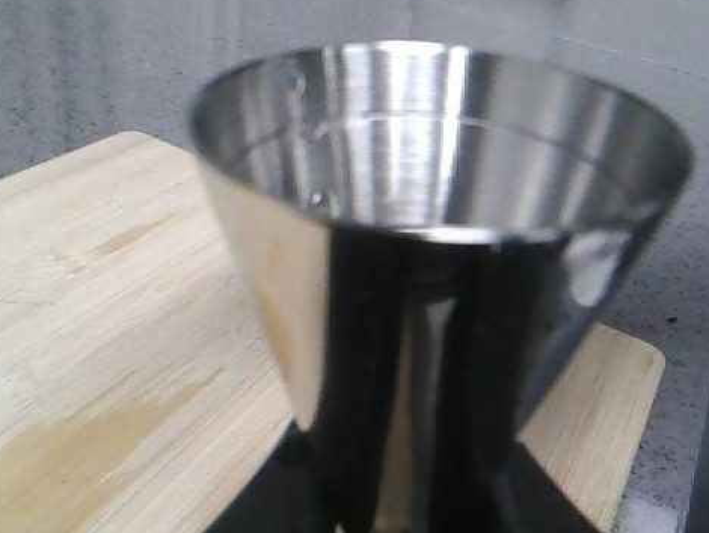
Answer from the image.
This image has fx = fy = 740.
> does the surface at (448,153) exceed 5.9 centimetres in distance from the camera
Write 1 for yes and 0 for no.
1
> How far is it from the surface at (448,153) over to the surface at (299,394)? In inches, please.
1.4 inches
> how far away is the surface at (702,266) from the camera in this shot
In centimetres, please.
36.8 centimetres
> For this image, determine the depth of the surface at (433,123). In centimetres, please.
9.0 centimetres
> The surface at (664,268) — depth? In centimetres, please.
36.4 centimetres
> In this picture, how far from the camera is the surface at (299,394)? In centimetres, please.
7.3 centimetres
